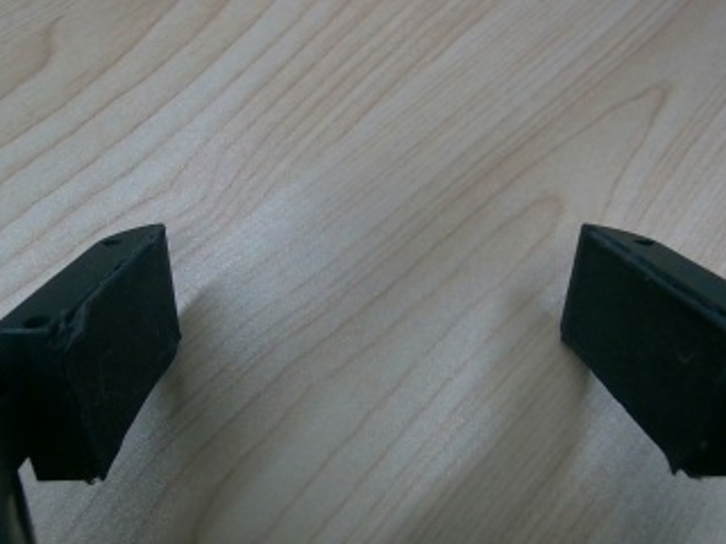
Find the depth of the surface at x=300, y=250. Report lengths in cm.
11.3 cm
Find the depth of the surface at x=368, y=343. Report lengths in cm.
10.5 cm
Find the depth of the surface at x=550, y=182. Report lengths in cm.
12.4 cm
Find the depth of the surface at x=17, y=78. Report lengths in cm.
12.6 cm
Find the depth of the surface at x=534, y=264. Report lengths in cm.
11.5 cm
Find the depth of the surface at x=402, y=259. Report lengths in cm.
11.3 cm
